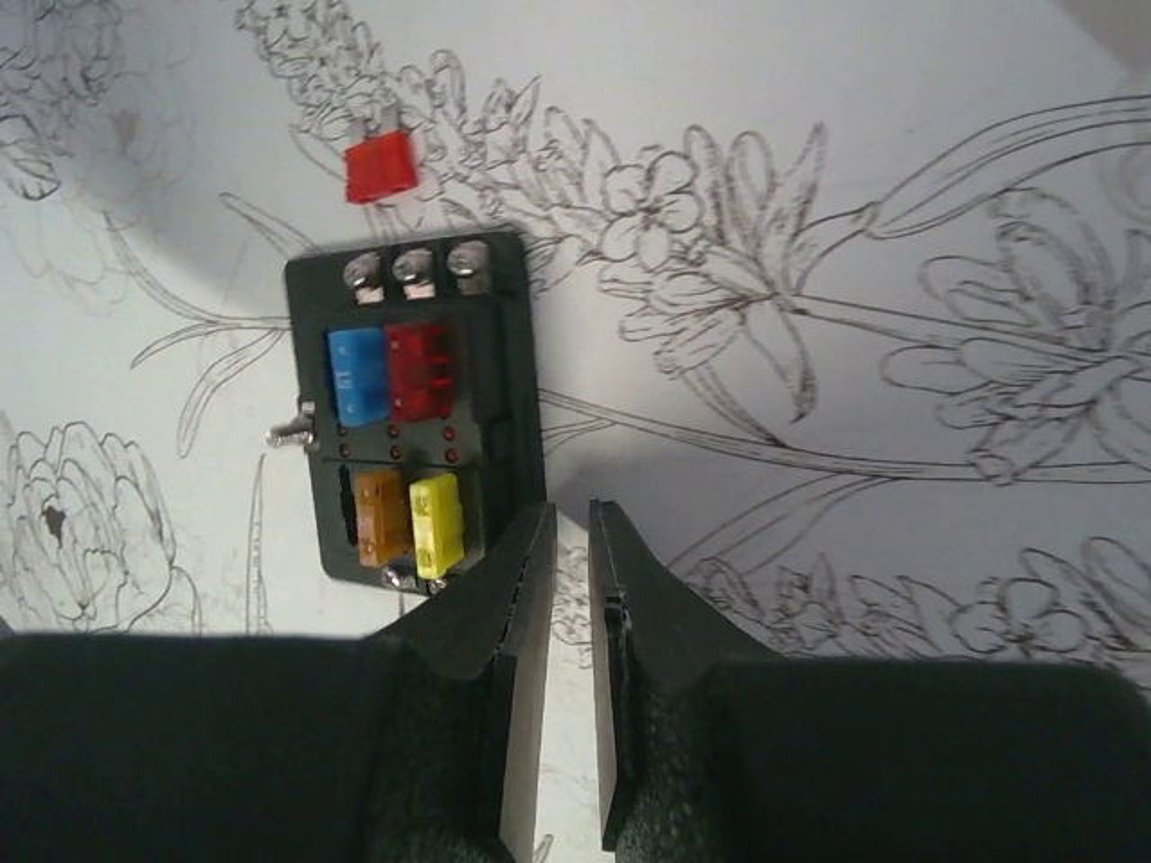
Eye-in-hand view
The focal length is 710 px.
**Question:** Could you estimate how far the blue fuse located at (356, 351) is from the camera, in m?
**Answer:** 0.138 metres.

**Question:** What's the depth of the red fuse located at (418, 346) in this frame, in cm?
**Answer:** About 13.4 centimetres.

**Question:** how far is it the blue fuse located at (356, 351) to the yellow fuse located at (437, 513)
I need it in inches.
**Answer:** Looks like 1.4 inches.

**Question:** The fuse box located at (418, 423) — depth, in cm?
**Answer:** 14.7 centimetres or so.

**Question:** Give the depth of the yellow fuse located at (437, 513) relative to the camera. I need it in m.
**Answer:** 0.140 metres, roughly.

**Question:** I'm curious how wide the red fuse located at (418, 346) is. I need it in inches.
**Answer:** Around 0.5 inches across.

